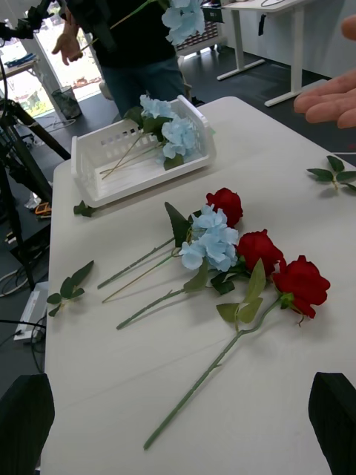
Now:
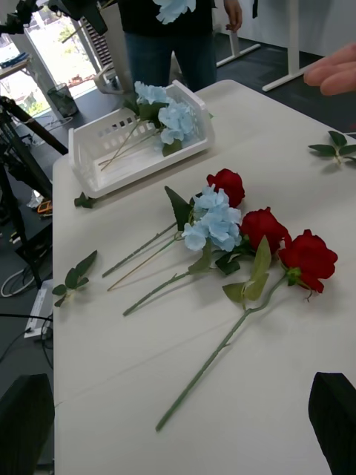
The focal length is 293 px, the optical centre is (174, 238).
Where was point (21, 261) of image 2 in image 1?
[16, 262]
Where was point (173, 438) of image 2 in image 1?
[160, 457]
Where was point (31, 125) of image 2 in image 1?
[34, 129]
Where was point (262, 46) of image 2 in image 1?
[267, 62]
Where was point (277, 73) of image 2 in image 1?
[280, 89]
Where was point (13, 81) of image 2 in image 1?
[18, 79]
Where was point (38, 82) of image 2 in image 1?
[43, 83]
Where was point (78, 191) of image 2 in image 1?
[78, 199]
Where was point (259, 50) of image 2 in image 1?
[263, 66]
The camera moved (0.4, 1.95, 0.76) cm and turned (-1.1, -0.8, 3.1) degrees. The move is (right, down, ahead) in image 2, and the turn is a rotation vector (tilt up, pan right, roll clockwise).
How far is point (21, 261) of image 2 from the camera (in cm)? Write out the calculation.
Same point in image 1: (16, 262)
Lens distortion: small
Without the rotation = (16, 262) rotated by (1.1, 0.8, -3.1) degrees = (23, 265)
Disparity in y = 265 − 261 = 4 px, too small to triangulate
Estimated depth ≈ 198.4 cm
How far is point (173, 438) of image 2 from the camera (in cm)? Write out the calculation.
Same point in image 1: (160, 457)
Lens distortion: too large to triangulate
Estimated depth ≈ 35.9 cm
